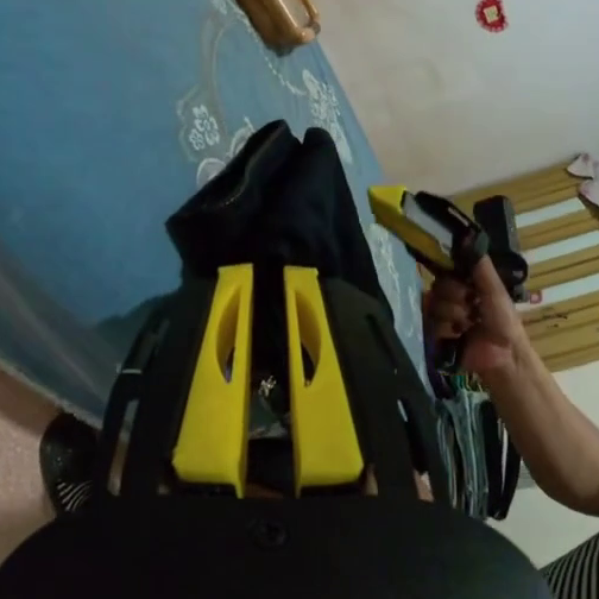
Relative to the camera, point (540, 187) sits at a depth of 5.6 feet.
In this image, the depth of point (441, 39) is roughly 4.3 feet.
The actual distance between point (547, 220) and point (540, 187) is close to 0.8 feet.
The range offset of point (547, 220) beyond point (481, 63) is 1.0 feet.
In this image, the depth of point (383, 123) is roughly 6.1 feet.
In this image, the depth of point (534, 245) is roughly 5.5 feet.
